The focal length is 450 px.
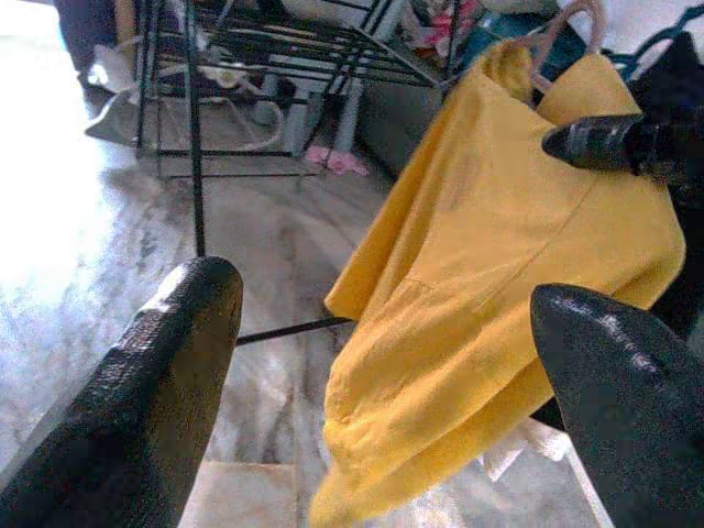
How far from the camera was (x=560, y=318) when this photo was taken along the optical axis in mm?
90

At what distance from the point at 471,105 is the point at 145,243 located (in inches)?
36.65

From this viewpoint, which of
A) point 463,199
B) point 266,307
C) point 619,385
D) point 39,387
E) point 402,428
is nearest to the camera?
point 619,385

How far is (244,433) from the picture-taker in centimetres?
81.4

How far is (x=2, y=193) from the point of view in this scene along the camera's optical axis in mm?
1088

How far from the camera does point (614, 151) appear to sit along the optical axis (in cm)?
28.7

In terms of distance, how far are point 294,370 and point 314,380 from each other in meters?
0.05

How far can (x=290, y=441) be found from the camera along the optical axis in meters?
0.83

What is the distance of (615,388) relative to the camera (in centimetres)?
7.2

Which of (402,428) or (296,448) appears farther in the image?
(296,448)

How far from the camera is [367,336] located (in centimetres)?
41.4

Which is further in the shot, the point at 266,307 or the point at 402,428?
the point at 266,307

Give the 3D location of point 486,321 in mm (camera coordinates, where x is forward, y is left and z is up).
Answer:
(322, -93, -43)

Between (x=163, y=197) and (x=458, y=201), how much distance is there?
1.07 meters

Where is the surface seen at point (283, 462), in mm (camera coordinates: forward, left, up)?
(797, 131, -358)

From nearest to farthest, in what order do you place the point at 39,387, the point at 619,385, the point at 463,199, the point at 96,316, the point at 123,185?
the point at 619,385, the point at 463,199, the point at 39,387, the point at 96,316, the point at 123,185

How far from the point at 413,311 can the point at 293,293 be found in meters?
0.77

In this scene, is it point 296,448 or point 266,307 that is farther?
point 266,307

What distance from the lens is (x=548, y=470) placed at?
0.94 metres

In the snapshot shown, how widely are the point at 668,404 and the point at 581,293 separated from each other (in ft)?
0.10

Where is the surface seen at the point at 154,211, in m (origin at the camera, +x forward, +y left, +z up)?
(1.203, 0.545, 0.136)

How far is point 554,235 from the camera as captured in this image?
32.0 cm

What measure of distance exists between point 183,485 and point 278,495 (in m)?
0.77
